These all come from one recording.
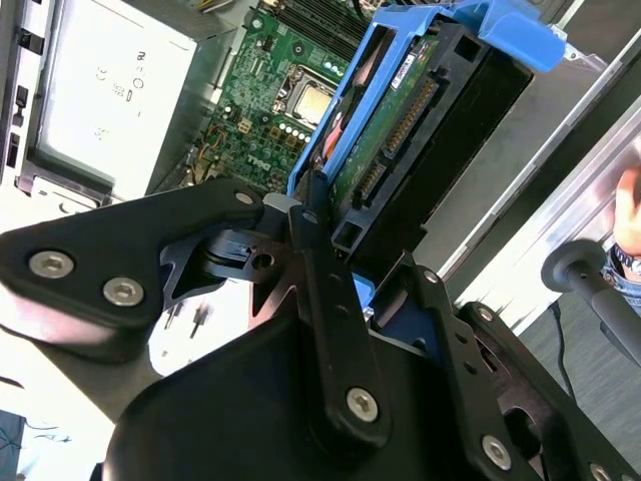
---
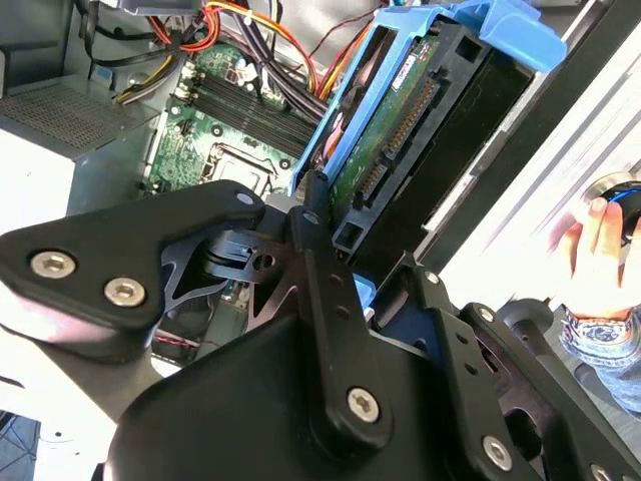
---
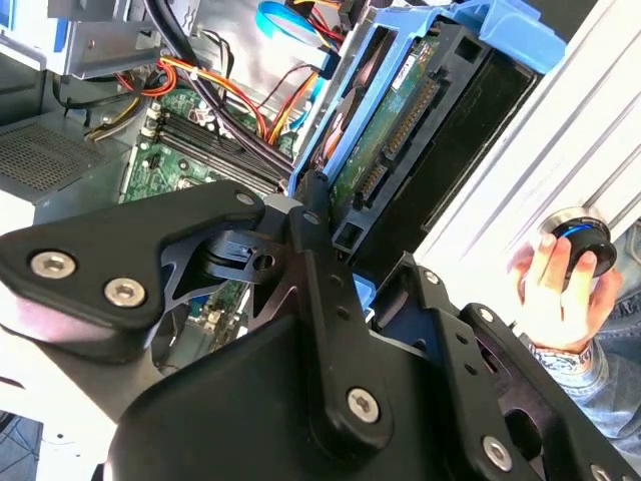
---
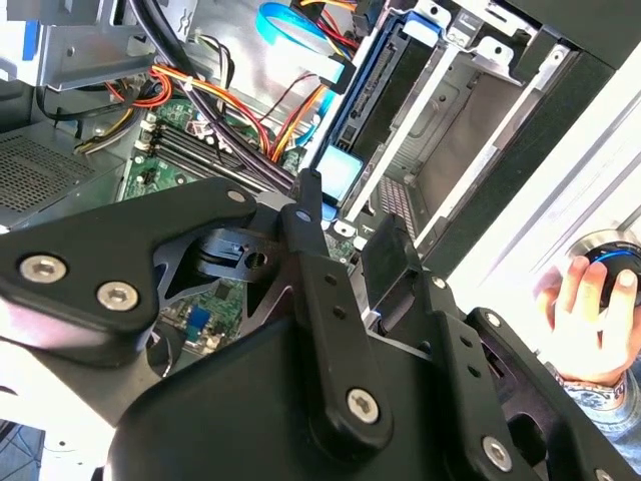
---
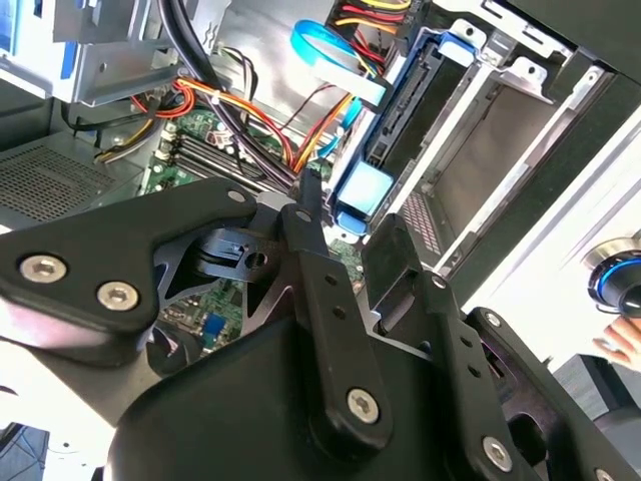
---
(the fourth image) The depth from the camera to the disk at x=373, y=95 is 0.205 metres.
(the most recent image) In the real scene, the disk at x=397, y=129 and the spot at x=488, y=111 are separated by 0.156 metres, point to point.
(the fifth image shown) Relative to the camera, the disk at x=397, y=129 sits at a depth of 0.213 metres.
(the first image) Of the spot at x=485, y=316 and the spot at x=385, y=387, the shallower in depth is the spot at x=385, y=387.
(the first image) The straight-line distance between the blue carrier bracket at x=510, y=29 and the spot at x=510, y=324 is 0.546 metres.
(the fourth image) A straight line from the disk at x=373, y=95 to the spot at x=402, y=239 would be 0.101 metres long.
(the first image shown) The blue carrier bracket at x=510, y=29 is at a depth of 0.105 metres.
